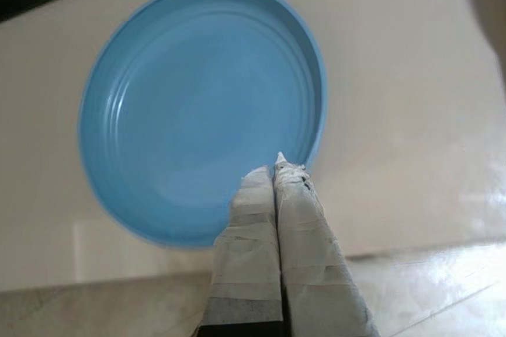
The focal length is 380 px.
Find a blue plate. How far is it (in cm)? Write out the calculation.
Pixel: (205, 95)
Endpoints: (95, 192), (302, 22)
Size in the image = sqrt((302 - 95)^2 + (192 - 22)^2) = 268 px
True size: about 19.7 cm
Distance = focal length * true size / size in the image = 380 * 19.7 / 268 = 27.9 cm
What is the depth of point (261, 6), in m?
0.27
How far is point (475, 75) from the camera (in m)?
0.24
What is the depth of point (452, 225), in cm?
23.3
